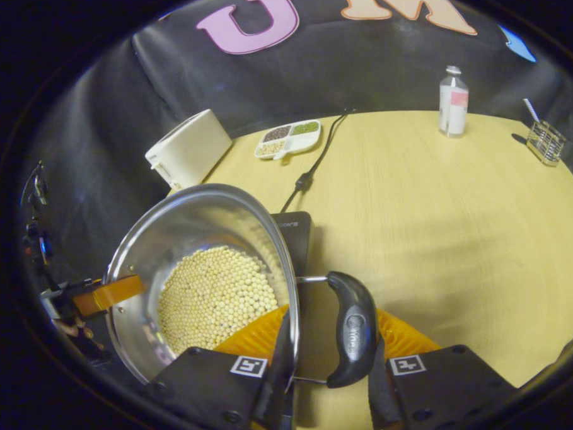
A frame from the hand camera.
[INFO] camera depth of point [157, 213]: 21.2 cm
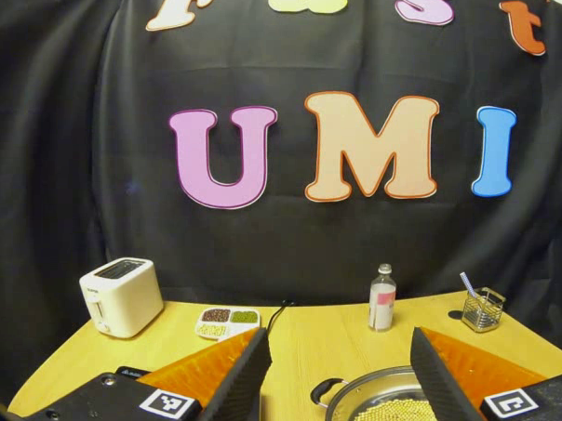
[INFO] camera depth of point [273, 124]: 71.7 cm
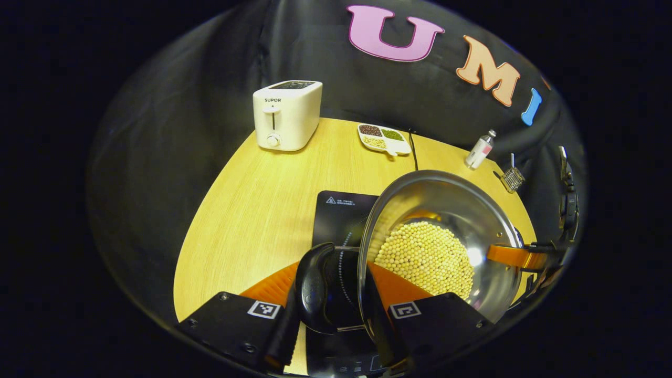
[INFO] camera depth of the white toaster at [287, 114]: 29.2 cm
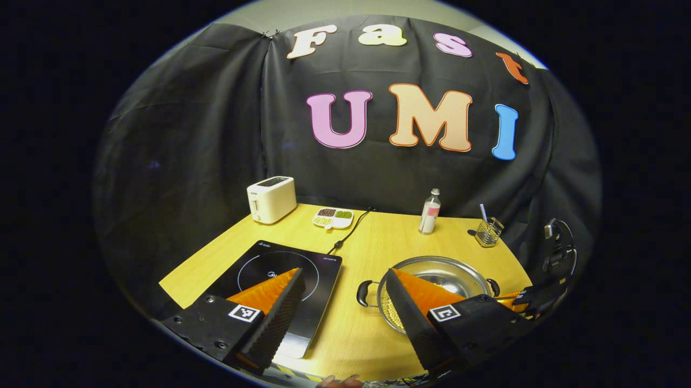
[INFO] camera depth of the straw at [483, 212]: 48.7 cm
